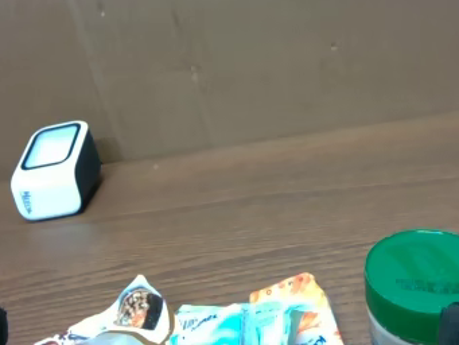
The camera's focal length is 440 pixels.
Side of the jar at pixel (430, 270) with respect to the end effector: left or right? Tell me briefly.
Pretty sure it's right.
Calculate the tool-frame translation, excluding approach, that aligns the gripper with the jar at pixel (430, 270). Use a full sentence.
Move the gripper 4.1 inches to the right and 2.9 inches down.
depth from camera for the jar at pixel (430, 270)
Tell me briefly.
9.0 inches, roughly.
